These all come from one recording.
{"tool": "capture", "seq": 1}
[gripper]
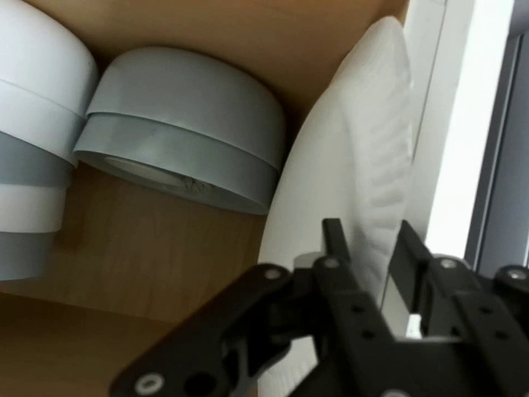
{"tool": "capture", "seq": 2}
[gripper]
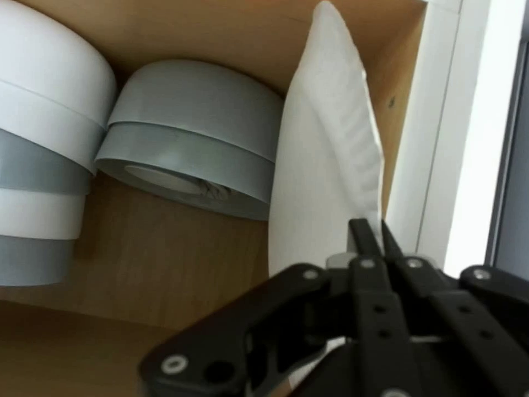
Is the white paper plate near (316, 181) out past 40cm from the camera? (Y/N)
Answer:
N
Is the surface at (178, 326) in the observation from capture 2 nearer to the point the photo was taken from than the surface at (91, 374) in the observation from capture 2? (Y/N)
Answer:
N
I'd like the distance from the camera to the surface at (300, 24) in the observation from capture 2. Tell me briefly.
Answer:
About 25.1cm from the camera.
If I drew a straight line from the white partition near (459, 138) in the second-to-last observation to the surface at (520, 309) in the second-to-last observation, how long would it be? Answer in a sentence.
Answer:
It's about 7.6cm.
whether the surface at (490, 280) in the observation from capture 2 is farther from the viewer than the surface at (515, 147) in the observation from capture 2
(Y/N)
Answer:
N
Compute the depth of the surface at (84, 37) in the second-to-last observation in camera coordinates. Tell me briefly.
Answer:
About 35.3cm from the camera.
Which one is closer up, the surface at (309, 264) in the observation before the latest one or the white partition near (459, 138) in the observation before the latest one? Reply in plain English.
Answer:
Looks like the surface at (309, 264) in the observation before the latest one.
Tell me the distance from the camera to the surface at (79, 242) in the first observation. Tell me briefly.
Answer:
Approximately 47.7cm.
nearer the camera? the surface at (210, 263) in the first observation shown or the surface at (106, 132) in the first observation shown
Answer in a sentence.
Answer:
It looks like the surface at (106, 132) in the first observation shown is nearer.
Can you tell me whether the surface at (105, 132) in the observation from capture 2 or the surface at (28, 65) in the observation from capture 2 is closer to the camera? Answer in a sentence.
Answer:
That would be the surface at (28, 65) in the observation from capture 2.
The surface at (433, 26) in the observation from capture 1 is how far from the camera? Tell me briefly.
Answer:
About 18.6cm from the camera.
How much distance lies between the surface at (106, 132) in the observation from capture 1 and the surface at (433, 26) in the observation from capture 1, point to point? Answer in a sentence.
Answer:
It's about 24.1cm.
